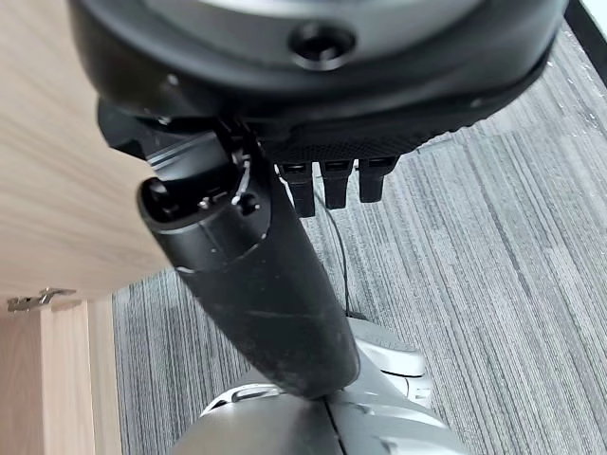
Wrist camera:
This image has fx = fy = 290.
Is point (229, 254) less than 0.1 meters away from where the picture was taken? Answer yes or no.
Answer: Yes.
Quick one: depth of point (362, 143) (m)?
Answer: 0.068 meters.
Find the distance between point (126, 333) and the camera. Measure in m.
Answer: 0.588 meters.
